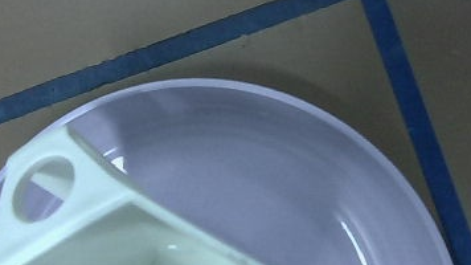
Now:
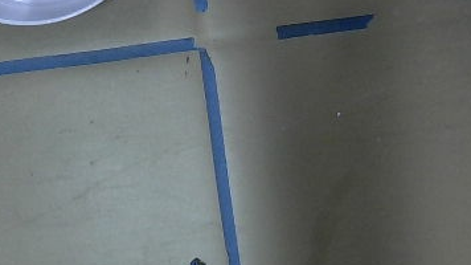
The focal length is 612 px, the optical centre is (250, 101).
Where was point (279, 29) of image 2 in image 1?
out of view
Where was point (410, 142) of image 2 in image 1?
out of view
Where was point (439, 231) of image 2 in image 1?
out of view
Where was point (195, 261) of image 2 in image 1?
out of view
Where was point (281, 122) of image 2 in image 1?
out of view
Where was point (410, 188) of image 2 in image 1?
out of view
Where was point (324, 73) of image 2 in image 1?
out of view
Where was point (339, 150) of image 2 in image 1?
out of view
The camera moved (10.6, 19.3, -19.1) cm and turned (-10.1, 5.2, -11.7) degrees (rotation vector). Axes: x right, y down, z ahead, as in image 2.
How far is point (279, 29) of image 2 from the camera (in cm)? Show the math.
Match in image 1: out of view, so can't triangulate
Estimated depth: about 46.8 cm
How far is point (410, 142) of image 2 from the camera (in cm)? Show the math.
Match in image 1: out of view, so can't triangulate
Estimated depth: about 48.1 cm
